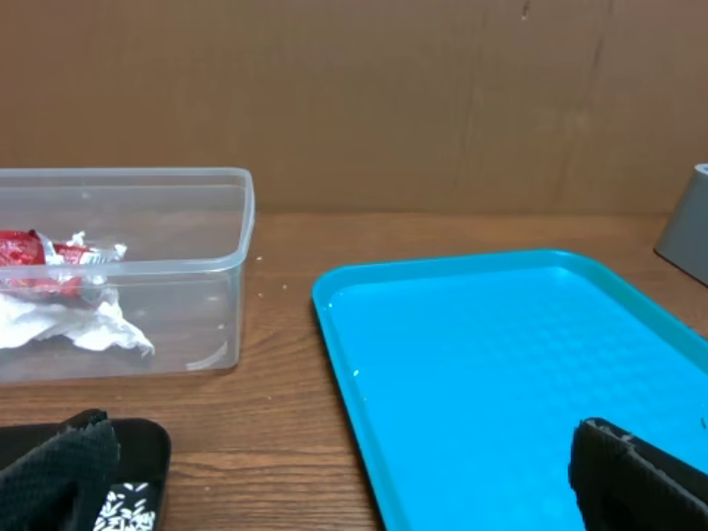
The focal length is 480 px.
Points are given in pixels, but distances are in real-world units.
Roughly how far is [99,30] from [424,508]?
541 mm

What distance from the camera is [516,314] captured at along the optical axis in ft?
1.410

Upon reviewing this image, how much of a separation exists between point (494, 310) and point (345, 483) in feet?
0.729

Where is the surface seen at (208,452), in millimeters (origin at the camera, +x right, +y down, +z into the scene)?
(-88, 114, 289)

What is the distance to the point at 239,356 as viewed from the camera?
14.46 inches

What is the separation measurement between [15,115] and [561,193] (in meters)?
0.670

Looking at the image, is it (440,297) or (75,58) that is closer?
(440,297)

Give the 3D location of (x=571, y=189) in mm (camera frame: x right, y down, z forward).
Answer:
(289, -101, 638)

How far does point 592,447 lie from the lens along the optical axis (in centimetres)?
8.9

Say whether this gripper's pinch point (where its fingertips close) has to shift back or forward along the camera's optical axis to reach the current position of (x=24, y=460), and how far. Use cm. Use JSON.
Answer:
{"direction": "back", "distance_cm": 2.6}

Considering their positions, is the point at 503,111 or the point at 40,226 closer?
the point at 40,226

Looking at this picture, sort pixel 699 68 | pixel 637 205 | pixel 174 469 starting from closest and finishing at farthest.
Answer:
pixel 174 469 < pixel 699 68 < pixel 637 205

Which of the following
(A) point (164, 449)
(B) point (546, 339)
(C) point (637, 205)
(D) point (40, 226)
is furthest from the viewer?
(C) point (637, 205)

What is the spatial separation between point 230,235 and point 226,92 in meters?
0.184

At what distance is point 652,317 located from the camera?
0.423 m

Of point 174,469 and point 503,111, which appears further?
point 503,111

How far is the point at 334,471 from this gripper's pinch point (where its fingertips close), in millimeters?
207

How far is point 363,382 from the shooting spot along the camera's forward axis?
0.344 meters

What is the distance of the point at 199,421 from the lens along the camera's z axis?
309 mm

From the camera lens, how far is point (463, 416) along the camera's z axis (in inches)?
12.66

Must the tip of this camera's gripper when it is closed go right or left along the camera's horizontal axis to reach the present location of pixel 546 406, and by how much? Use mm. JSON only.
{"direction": "right", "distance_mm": 136}

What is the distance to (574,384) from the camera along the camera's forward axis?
355 millimetres

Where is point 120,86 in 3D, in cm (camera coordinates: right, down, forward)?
(-26.0, -19.9, 52.6)

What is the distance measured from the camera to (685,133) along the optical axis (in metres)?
0.611

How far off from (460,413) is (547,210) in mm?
415

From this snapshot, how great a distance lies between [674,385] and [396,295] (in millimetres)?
229

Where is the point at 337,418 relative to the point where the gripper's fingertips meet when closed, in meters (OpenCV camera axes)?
(-0.009, 0.067, 0.222)
